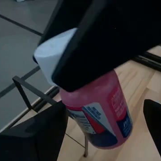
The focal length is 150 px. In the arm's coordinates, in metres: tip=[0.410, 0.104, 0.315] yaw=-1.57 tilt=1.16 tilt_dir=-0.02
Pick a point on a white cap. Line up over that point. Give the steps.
White cap: pixel (52, 53)
Where the gripper would land: (108, 107)
Offset right in the picture: about -0.031 m
Offset up in the picture: about -0.012 m, ignoring height (the point only appears above the landing spot because of the viewpoint)
Picture right, in the arm's axes = (cos(yaw), sin(yaw)) = (cos(-1.57), sin(-1.57)) = (0.001, -1.000)
Picture up, in the arm's axes = (-sin(yaw), cos(yaw)) = (1.000, 0.001)
Move = offset right * picture right + offset up * picture up = -0.031 * (0.001, -1.000) + (-0.012) * (1.000, 0.001) = (-0.012, 0.031) m
Goal = tip + move = (0.410, 0.104) + (-0.012, 0.031) = (0.398, 0.135) m
Distance to move = sqrt((-0.012)^2 + 0.031^2) = 0.033 m
Lined up to begin with (within 0.02 m)? 0.033 >= 0.02, so no
